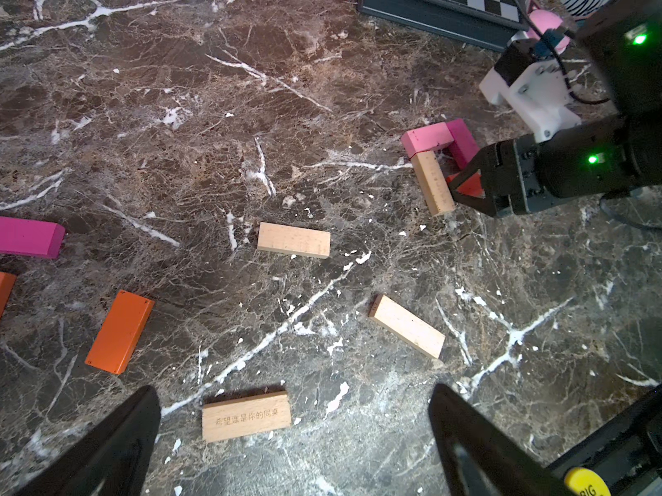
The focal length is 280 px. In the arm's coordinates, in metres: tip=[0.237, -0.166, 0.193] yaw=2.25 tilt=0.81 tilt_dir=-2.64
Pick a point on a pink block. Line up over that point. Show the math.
Pink block: pixel (6, 235)
Where the gripper would land: (257, 362)
Offset right in the picture ≈ -0.224 m
Offset up in the picture ≈ 0.101 m
Picture right, in the arm's axes = (cos(yaw), sin(yaw)) = (cos(2.25), sin(2.25)) = (-0.628, 0.778)
Picture up, in the arm's axes = (-sin(yaw), cos(yaw)) = (-0.778, -0.628)
Move = offset right × picture right + offset up × picture up = -0.224 × (-0.628, 0.778) + 0.101 × (-0.778, -0.628) = (0.062, -0.238) m
New position = tip + move = (0.237, -0.166) + (0.062, -0.238) = (0.299, -0.404) m
Distance to move = √(0.062² + (-0.238)²) = 0.246 m
Lined up before moving (within 0.02 m)? 0.246 ≥ 0.02, so no
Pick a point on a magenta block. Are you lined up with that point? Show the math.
Magenta block: pixel (465, 147)
Where the gripper would land: (257, 362)
Offset right in the picture ≈ 0.256 m
Offset up in the picture ≈ 0.236 m
Picture right, in the arm's axes = (cos(yaw), sin(yaw)) = (cos(2.25), sin(2.25)) = (-0.628, 0.778)
Picture up, in the arm's axes = (-sin(yaw), cos(yaw)) = (-0.778, -0.628)
Move = offset right × picture right + offset up × picture up = 0.256 × (-0.628, 0.778) + 0.236 × (-0.778, -0.628) = (-0.344, 0.051) m
New position = tip + move = (0.237, -0.166) + (-0.344, 0.051) = (-0.107, -0.115) m
Distance to move = √((-0.344)² + 0.051²) = 0.348 m
Lined up (within 0.02 m)? 0.348 ≥ 0.02, so no
